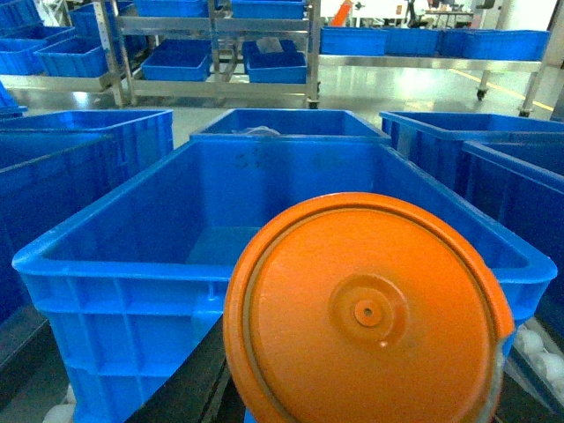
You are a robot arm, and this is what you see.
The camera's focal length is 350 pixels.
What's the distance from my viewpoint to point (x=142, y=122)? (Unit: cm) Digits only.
82.2

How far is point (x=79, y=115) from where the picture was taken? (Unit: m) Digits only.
1.019

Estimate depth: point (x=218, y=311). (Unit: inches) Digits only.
7.6

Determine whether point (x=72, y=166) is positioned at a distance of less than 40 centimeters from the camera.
No

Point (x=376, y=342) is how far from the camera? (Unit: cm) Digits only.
6.2

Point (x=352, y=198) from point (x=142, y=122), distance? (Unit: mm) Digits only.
863

